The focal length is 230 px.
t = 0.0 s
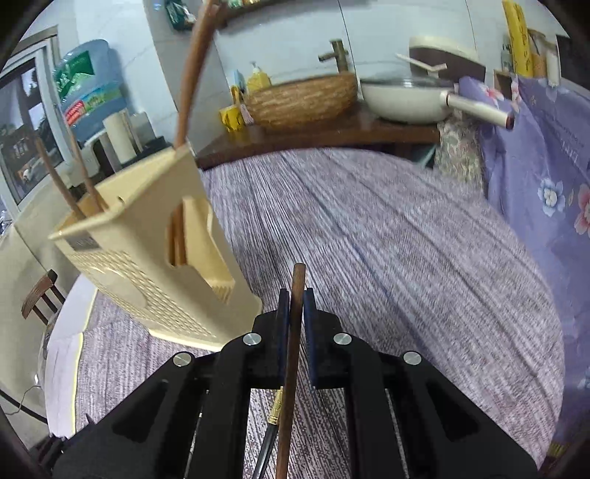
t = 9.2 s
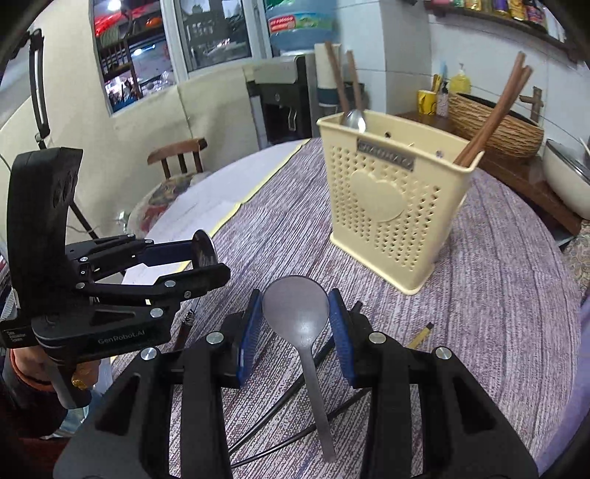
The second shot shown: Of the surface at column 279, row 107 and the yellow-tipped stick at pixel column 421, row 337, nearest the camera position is the yellow-tipped stick at pixel column 421, row 337.
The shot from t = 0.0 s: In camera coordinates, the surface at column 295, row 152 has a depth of 474 mm.
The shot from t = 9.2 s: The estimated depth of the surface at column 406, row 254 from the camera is 195 mm.
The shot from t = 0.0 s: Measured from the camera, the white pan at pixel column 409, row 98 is 415 mm away.
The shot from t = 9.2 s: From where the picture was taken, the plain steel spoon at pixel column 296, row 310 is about 111 mm away.
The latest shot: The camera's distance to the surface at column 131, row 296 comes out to 97 mm.
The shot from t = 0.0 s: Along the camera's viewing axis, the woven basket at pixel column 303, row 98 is 518 mm out.
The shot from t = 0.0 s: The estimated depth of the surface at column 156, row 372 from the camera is 56 mm.
